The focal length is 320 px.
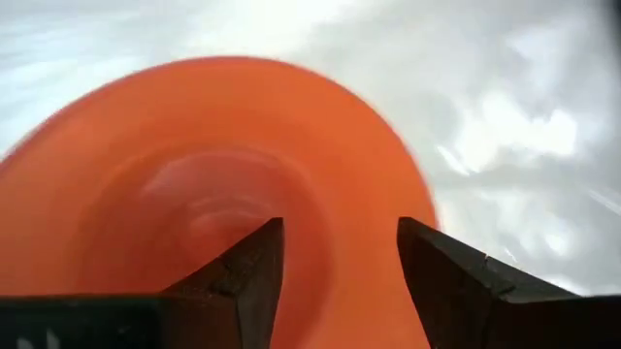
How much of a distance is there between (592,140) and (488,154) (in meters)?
0.223

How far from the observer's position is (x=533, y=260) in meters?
0.254

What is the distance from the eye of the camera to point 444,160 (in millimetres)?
211

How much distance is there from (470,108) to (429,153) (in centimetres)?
5.3

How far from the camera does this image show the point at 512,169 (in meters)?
0.248

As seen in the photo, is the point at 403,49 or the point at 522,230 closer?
the point at 403,49

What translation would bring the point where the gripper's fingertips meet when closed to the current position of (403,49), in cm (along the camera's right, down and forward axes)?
(4.8, -10.1, 9.1)

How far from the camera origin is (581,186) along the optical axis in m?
0.325

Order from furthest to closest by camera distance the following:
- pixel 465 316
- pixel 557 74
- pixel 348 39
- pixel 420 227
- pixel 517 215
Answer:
pixel 557 74 → pixel 517 215 → pixel 348 39 → pixel 420 227 → pixel 465 316

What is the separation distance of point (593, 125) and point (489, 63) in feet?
0.720

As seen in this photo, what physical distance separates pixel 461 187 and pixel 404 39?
4.16 inches

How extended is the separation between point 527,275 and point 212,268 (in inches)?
2.65

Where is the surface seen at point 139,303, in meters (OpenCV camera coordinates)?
(-0.019, 0.014, 0.035)

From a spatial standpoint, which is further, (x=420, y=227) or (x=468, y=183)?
(x=468, y=183)

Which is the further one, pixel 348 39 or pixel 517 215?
pixel 517 215

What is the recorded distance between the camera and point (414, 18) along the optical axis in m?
0.203

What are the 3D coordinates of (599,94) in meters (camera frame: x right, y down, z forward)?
(0.347, -0.100, 0.376)

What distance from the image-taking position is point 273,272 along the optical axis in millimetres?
86

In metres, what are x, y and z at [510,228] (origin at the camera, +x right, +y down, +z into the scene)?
(0.151, 0.039, 0.237)

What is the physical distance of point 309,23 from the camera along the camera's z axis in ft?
0.587

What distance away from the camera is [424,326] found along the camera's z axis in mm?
87

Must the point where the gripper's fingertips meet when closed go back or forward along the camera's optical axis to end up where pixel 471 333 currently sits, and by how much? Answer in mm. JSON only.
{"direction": "back", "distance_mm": 44}

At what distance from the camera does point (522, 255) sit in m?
0.245

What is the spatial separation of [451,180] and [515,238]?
8.4 centimetres

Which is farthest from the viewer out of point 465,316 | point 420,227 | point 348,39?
point 348,39

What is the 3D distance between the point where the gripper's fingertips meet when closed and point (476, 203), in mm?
150

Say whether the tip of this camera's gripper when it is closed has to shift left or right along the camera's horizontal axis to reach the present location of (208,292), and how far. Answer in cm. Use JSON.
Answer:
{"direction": "left", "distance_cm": 3.0}
